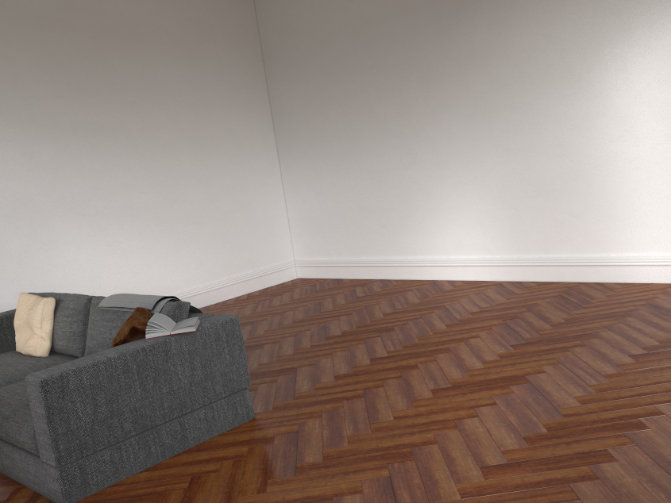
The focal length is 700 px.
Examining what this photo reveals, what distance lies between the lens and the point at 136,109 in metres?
7.66

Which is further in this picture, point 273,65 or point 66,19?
point 273,65

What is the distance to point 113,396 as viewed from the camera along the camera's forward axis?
358 centimetres

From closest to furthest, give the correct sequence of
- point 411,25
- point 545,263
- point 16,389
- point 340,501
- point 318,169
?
point 340,501, point 16,389, point 545,263, point 411,25, point 318,169

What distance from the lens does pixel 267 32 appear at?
29.0 feet

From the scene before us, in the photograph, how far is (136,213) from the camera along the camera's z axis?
764 centimetres

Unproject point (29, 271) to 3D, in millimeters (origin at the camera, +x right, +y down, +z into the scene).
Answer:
(-2990, 198, 6782)

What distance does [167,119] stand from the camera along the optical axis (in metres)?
7.95

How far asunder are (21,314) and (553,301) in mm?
4300

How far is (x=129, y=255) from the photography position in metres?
7.57

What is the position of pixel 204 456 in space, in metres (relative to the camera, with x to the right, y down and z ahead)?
(-0.71, 1.10, 3.77)

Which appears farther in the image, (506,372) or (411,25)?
(411,25)

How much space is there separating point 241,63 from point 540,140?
12.9ft

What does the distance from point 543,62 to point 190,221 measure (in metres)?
4.18

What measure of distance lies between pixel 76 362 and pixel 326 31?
5.73 meters

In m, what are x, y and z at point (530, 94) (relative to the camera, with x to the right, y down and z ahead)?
(1.82, -1.46, 6.64)

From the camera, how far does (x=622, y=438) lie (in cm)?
330

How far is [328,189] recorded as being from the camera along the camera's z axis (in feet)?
28.4

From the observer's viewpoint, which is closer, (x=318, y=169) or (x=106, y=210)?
(x=106, y=210)

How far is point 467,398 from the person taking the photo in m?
4.08

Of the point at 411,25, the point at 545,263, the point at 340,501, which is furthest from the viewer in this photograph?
the point at 411,25

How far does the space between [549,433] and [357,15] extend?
566 cm

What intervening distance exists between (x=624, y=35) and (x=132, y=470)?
16.8 feet
